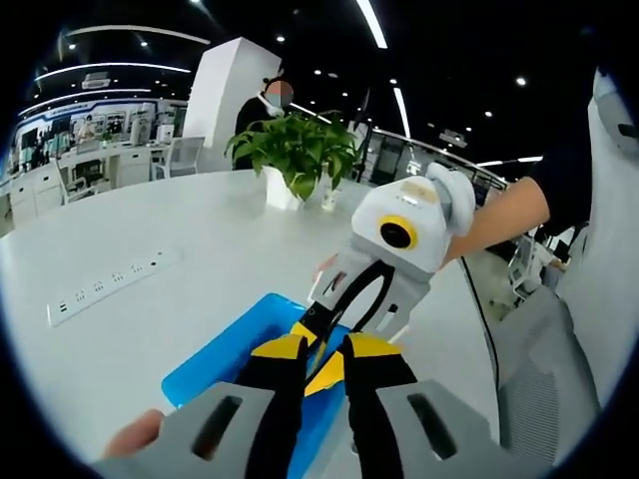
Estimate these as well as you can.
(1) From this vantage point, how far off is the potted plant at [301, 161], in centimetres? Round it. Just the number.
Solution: 54
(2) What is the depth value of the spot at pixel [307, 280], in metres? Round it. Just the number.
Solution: 0.36
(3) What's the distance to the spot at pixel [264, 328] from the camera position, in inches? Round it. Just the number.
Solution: 9
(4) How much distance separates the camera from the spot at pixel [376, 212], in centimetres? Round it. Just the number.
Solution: 13
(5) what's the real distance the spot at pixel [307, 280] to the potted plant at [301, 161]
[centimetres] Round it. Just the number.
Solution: 34
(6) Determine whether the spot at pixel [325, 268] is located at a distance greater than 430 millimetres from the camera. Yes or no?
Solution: no
